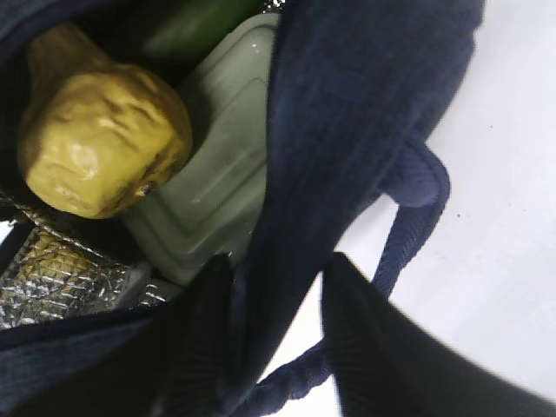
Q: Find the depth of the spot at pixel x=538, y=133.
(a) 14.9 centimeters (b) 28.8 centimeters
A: b
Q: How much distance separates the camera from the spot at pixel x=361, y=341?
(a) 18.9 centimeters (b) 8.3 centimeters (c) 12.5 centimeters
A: b
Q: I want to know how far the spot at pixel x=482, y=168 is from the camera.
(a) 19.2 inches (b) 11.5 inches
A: b
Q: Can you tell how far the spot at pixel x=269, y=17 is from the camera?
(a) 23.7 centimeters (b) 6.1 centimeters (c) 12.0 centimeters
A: a
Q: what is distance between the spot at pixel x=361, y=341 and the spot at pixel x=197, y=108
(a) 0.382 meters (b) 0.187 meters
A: b
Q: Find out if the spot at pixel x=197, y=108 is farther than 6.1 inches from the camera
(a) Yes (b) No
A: a
